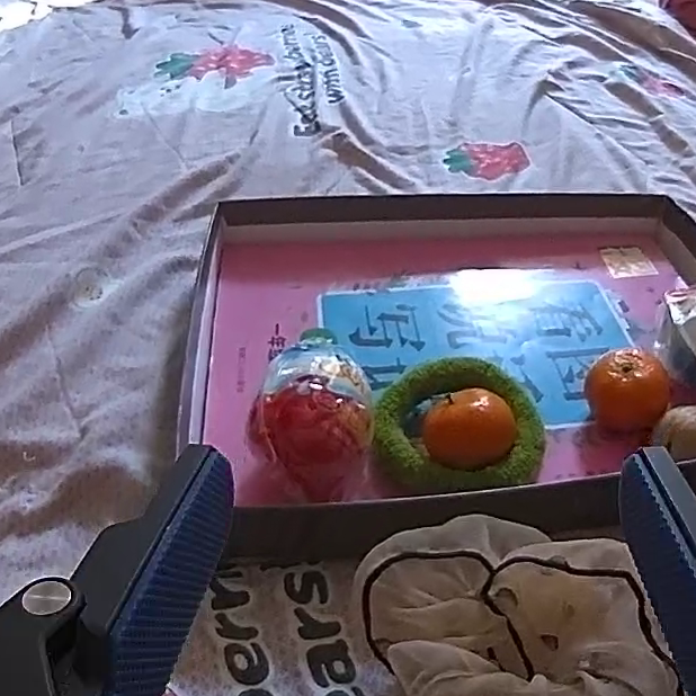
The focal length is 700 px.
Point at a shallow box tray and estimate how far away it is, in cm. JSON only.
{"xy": [512, 511], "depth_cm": 25.8}
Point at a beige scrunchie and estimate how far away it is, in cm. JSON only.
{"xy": [524, 641], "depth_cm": 19.8}
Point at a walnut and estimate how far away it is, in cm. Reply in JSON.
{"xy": [689, 429], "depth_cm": 28.4}
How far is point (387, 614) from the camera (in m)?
0.204
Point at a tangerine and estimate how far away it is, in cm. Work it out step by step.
Pixel: (470, 427)
Endpoints: (423, 445), (514, 415)
Size in the image = √((514 - 423)² + (445 - 415)²) = 96 px
Actual size ≈ 4.0 cm
Distance from the camera = focal length × actual size / size in the image = 700 × 4.0 / 96 = 29.2 cm
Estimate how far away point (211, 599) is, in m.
0.235
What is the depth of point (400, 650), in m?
0.187
